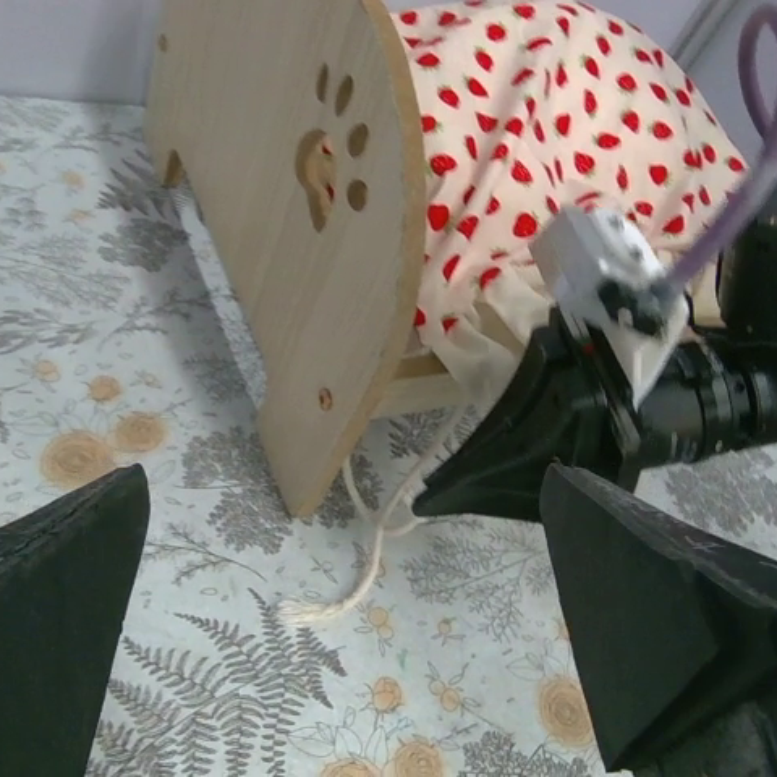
With respect to the fingers, the floral cloth @ (73, 371) is located on the left.
Moving straight along its axis, the tool tip reaches the level of the floral cloth @ (73, 371) after 8.4 in.
